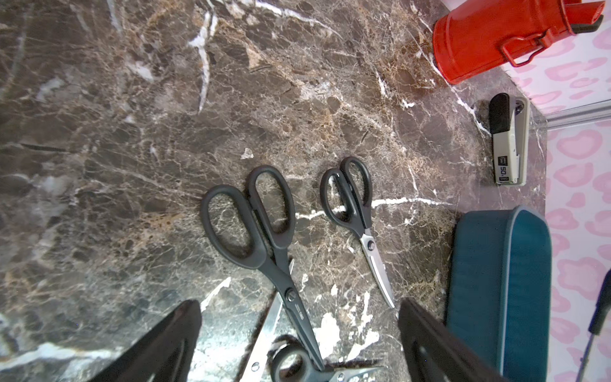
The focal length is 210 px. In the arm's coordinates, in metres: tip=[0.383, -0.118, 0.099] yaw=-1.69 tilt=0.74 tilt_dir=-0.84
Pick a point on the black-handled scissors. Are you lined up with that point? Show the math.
Black-handled scissors: pixel (274, 267)
Spot straight below the gripper: (247, 270)
Gap right in the picture ≈ 0.023 m
Gap up in the picture ≈ -0.002 m
Picture right, in the arm's axes = (cos(yaw), sin(yaw)) = (cos(-1.69), sin(-1.69)) = (-0.119, -0.993)
Picture up, in the arm's axes = (-sin(yaw), cos(yaw)) = (0.993, -0.119)
Move = gap right * picture right + gap up * picture up = 0.023 * (-0.119, -0.993) + (-0.002) * (0.993, -0.119) = (-0.005, -0.023) m
New position = tip + move = (0.383, -0.118) + (-0.005, -0.023) = (0.378, -0.141) m
Length of the move = sqrt((-0.005)^2 + (-0.023)^2) = 0.024 m
Lined up (within 0.02 m)? 0.024 >= 0.02, so no
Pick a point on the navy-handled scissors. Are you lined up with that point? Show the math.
Navy-handled scissors: pixel (357, 222)
Spot straight below the gripper: (247, 270)
Gap right in the picture ≈ 0.109 m
Gap up in the picture ≈ 0.029 m
Picture right, in the arm's axes = (cos(yaw), sin(yaw)) = (cos(-1.69), sin(-1.69)) = (-0.119, -0.993)
Picture up, in the arm's axes = (-sin(yaw), cos(yaw)) = (0.993, -0.119)
Move = gap right * picture right + gap up * picture up = 0.109 * (-0.119, -0.993) + 0.029 * (0.993, -0.119) = (0.016, -0.112) m
New position = tip + move = (0.383, -0.118) + (0.016, -0.112) = (0.399, -0.230) m
Length of the move = sqrt(0.016^2 + (-0.112)^2) = 0.113 m
Lined up (within 0.02 m)? 0.113 >= 0.02, so no
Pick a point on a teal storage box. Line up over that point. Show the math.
Teal storage box: pixel (497, 316)
Spot straight below the gripper: (247, 270)
Gap right in the picture ≈ 0.266 m
Gap up in the picture ≈ -0.072 m
Picture right, in the arm's axes = (cos(yaw), sin(yaw)) = (cos(-1.69), sin(-1.69)) = (-0.119, -0.993)
Picture up, in the arm's axes = (-sin(yaw), cos(yaw)) = (0.993, -0.119)
Move = gap right * picture right + gap up * picture up = 0.266 * (-0.119, -0.993) + (-0.072) * (0.993, -0.119) = (-0.103, -0.256) m
New position = tip + move = (0.383, -0.118) + (-0.103, -0.256) = (0.280, -0.374) m
Length of the move = sqrt((-0.103)^2 + (-0.256)^2) = 0.276 m
Lined up already (within 0.02 m)? 0.276 >= 0.02, so no
